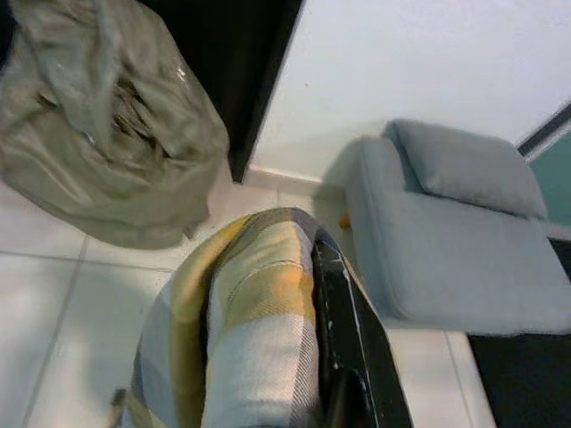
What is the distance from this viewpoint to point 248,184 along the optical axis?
1220mm

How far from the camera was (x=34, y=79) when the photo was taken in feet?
2.472

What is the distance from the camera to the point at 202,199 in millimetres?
954

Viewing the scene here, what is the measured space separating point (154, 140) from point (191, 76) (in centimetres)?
18.6

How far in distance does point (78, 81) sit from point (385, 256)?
741 mm

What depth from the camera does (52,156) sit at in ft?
2.693

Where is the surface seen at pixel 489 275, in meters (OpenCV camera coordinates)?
(0.492, 0.157, 0.867)

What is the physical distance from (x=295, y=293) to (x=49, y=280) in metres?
1.037

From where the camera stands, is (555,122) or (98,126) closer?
(98,126)

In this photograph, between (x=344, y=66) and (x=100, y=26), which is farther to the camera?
(x=344, y=66)

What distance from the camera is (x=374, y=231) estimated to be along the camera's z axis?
90.1 centimetres

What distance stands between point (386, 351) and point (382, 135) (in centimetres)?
106.5

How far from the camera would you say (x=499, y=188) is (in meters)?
0.909

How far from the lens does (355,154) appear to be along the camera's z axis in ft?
3.523

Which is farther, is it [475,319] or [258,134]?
[258,134]

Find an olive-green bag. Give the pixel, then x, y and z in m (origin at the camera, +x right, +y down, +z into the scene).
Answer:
[98,115], at (-0.366, -0.187, 0.697)

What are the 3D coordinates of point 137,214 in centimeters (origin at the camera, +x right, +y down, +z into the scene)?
(-35.5, 0.7, 85.5)

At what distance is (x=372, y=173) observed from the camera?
956mm
